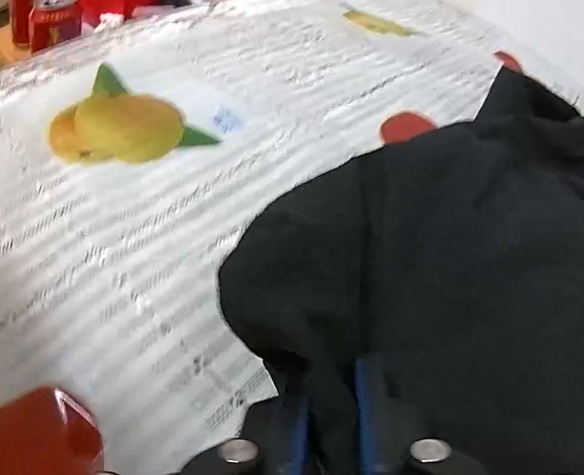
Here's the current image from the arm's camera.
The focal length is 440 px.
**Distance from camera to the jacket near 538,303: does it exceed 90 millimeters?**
yes

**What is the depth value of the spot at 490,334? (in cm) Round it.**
16 centimeters

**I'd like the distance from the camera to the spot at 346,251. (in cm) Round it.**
16 centimeters

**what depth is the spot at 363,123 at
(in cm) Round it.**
28 centimeters

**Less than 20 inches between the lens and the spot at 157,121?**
yes

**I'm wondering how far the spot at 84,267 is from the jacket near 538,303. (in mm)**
200 millimeters

